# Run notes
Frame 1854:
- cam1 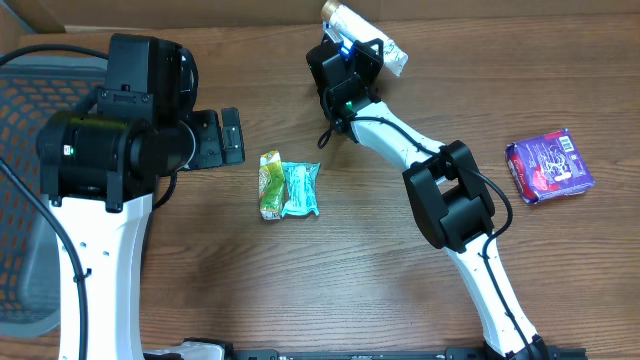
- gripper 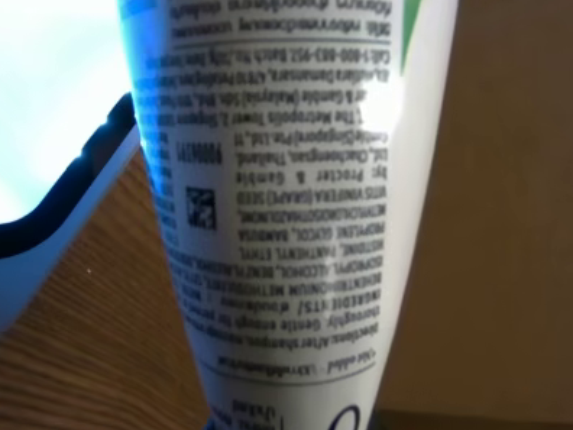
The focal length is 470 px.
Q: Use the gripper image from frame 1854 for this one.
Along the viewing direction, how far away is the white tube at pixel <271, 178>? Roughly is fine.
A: 5cm.
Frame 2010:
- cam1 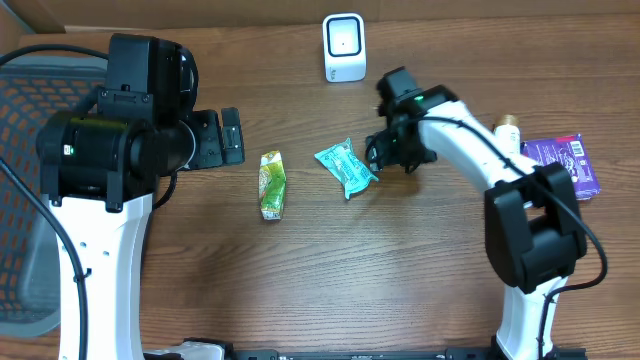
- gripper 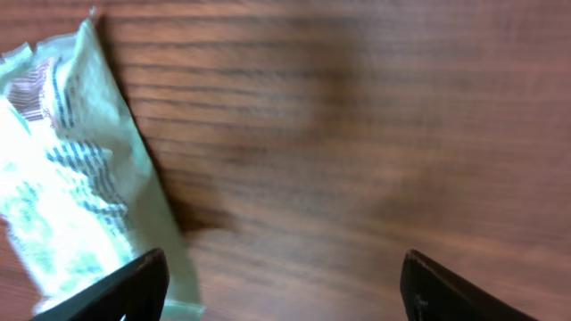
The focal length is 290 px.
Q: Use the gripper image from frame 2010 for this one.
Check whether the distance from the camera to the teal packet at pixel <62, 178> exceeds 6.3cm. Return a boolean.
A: True
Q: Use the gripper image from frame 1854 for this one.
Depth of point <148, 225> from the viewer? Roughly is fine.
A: 23cm.
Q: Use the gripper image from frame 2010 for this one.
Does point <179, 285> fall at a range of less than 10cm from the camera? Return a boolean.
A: False
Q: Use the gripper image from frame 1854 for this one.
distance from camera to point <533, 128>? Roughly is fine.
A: 23cm.
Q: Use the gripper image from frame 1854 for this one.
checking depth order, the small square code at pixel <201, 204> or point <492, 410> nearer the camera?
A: The small square code at pixel <201, 204>.
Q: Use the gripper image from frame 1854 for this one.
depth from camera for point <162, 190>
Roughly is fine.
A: 6cm.
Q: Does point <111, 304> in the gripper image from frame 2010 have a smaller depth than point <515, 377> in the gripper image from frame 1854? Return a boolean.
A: True
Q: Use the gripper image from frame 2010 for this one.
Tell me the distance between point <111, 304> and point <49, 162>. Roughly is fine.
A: 7cm.
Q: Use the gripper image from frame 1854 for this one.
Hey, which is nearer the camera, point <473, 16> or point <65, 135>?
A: Point <65, 135>.
